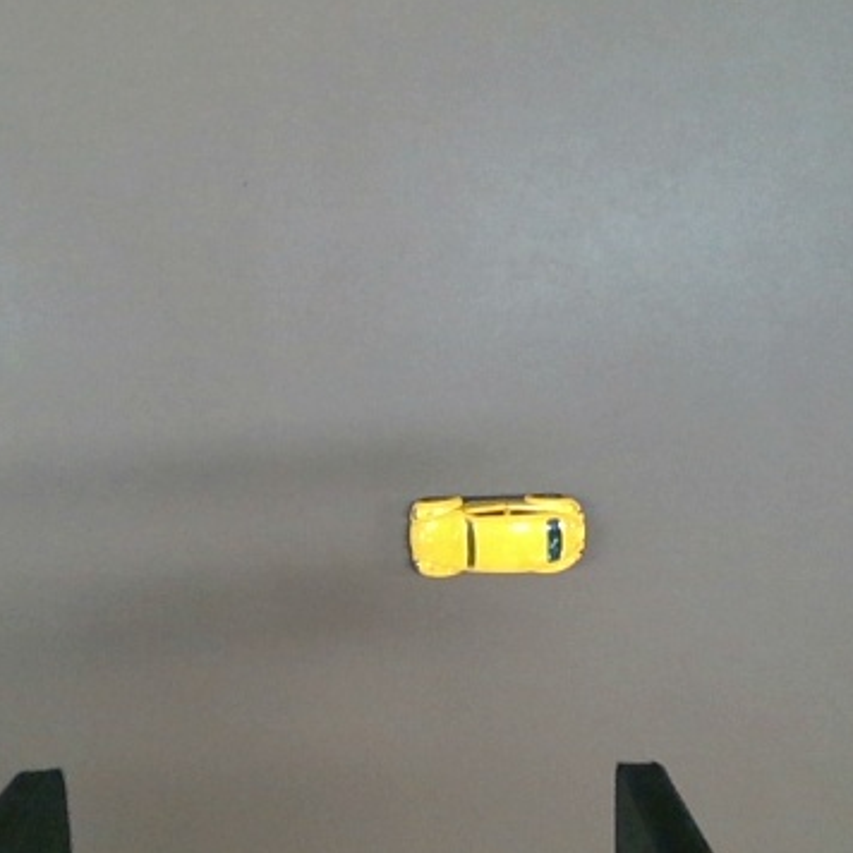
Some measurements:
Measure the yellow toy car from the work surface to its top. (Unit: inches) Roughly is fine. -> I'd say 1in.
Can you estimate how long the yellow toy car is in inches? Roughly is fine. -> Estimated 4in.
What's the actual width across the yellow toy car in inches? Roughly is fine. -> 2in, roughly.
